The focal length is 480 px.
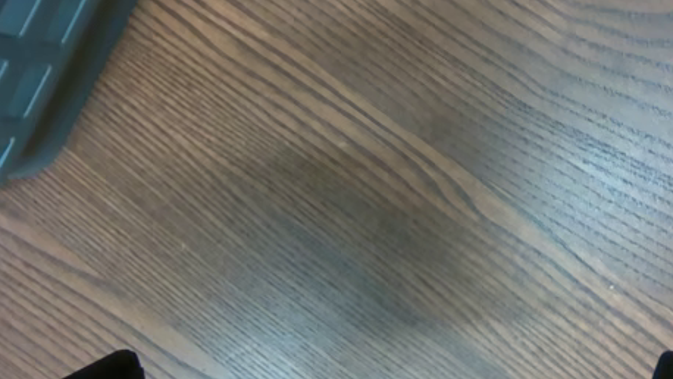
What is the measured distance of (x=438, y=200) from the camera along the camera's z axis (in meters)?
0.230

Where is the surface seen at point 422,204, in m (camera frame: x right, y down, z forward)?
(0.043, 0.008, 0.231)

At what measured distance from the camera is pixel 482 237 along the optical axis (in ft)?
0.742

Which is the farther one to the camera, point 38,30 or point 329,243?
point 329,243

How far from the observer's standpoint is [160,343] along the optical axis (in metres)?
0.271

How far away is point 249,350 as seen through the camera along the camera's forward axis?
0.259m

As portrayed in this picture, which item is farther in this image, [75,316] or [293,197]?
[75,316]

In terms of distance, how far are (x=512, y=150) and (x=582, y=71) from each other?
48 mm

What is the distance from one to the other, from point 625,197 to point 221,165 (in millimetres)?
199

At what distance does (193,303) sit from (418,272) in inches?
4.82

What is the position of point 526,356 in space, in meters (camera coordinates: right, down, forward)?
(0.095, 0.084, 0.226)

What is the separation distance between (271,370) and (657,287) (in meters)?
0.201

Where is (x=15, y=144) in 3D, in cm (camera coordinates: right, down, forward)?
(-13.9, -1.9, 22.5)

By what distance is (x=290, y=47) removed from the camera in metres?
0.240

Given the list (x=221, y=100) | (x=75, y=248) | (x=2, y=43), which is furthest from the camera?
(x=75, y=248)

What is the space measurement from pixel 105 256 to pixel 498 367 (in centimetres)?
21.8

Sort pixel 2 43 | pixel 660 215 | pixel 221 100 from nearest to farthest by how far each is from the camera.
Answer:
pixel 2 43 < pixel 660 215 < pixel 221 100

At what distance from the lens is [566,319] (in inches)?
8.67

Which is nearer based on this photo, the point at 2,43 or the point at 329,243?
the point at 2,43

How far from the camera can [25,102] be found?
214 mm

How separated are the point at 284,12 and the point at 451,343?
0.601 feet

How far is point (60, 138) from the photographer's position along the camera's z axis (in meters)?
0.261

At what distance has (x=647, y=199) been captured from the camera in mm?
207
